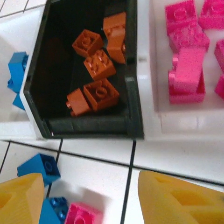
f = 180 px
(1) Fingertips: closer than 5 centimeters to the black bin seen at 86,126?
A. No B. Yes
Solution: A.
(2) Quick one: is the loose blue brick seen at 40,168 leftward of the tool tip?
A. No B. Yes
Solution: B.
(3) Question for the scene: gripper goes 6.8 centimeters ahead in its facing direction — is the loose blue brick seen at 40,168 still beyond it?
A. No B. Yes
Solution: B.
